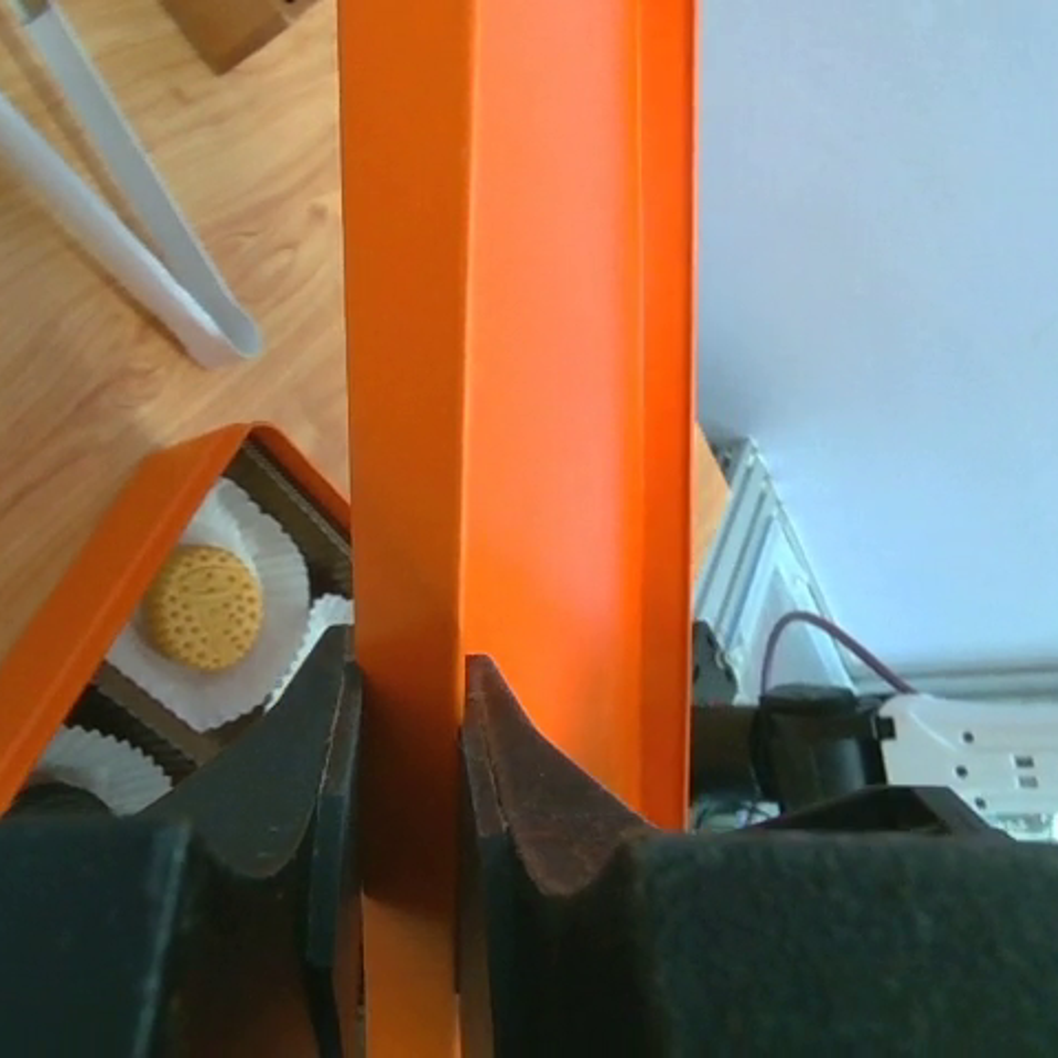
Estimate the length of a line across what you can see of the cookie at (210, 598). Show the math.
Real size ≈ 4.7 cm
Edge pixels: (178, 663), (232, 554)
Apparent size = √((232 − 178)² + (663 − 554)²) = 122 px
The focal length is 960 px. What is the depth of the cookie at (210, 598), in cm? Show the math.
Distance = focal length × real size / apparent size = 960 × 4.7 / 122 = 37.0 cm
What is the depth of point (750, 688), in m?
0.748
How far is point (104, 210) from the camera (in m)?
0.347
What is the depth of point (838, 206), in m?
0.671
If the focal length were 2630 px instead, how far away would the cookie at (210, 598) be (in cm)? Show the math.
Distance = focal length × real size / apparent size = 2630 × 4.7 / 122 = 101.3 cm
